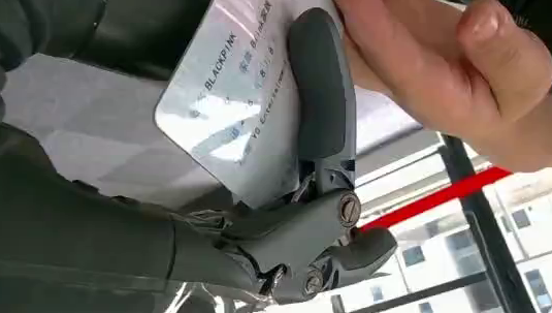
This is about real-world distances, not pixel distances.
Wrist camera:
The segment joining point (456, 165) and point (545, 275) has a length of eighty-six centimetres.
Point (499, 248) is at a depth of two hundred eighty-three centimetres.
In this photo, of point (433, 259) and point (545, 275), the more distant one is point (433, 259).
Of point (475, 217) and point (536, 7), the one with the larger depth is point (475, 217).
